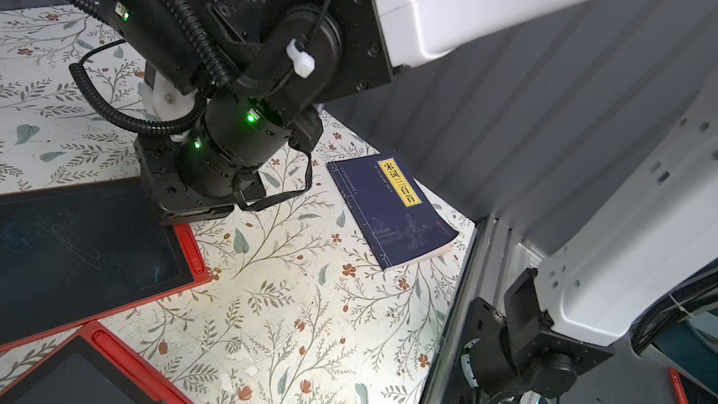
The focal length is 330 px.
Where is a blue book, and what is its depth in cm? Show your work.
Position in the image: (389, 212)
Opposite edges: (368, 156), (424, 259)
Span in pixels = √((424 - 368)² + (259 - 156)²) = 117 px
Actual span ≈ 18.5 cm
Distance from the camera = focal length · actual span / span in pixels = 330 · 18.5 / 117 = 52.2 cm
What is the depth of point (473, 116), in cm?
54.0
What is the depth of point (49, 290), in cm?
27.6
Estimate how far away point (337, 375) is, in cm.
33.0
